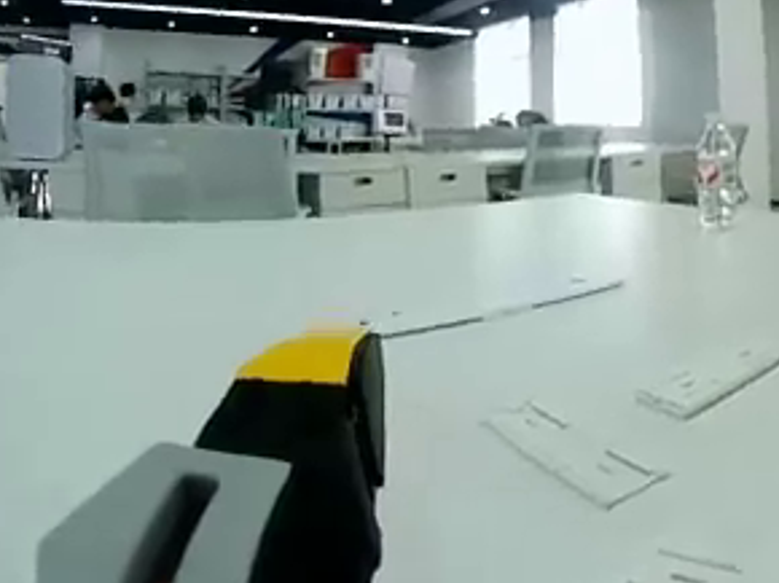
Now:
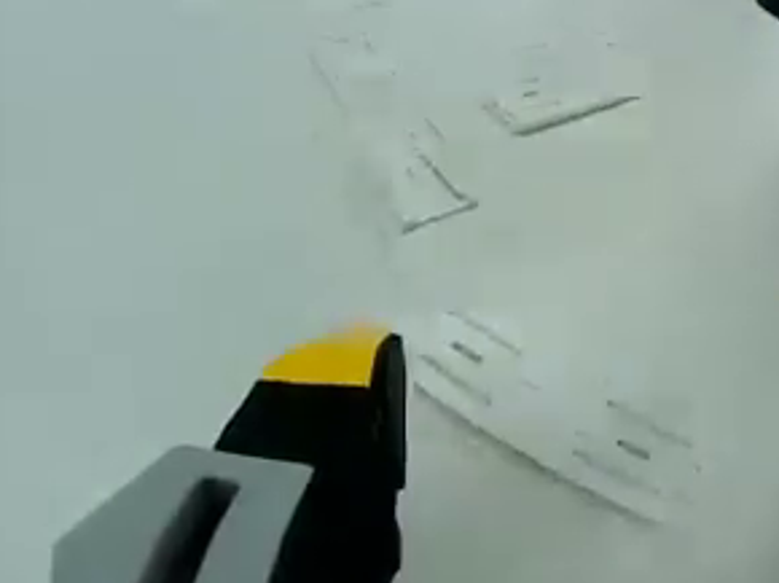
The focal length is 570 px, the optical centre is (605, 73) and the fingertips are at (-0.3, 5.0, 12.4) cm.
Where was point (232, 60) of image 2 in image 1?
[407, 408]
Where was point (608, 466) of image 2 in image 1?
out of view
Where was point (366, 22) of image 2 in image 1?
[521, 366]
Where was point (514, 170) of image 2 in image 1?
[692, 444]
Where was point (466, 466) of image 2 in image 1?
out of view
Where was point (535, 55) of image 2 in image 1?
[681, 353]
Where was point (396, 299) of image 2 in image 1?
[611, 556]
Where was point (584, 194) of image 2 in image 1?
[760, 443]
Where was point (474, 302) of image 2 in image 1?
[684, 542]
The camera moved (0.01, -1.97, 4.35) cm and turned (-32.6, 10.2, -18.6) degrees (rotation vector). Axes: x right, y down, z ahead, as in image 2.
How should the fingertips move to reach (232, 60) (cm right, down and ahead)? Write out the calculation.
Same point in image 1: (407, 408)
Lens distortion: too large to triangulate
Depth ≈ 25.0 cm
Right of the camera ≈ -19.4 cm
Down from the camera ≈ -0.7 cm
From the fingertips = (right, down, depth) - fingertips = (-19.4, -0.7, 25.0) - (-0.3, 5.0, 12.4) = (-19.1, -5.7, 12.6) cm
Would closing now pinch that exact spot? no
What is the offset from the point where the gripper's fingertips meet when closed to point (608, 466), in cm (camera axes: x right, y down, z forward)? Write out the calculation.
Same point in image 1: out of view, so can't triangulate
Depth ≈ 14.4 cm
Right of the camera ≈ 0.1 cm
Down from the camera ≈ 12.0 cm
From the fingertips = (right, down, depth) - fingertips = (0.1, 12.0, 14.4) - (-0.3, 5.0, 12.4) = (0.4, 7.0, 2.0) cm
Would closing now pinch that exact spot? no
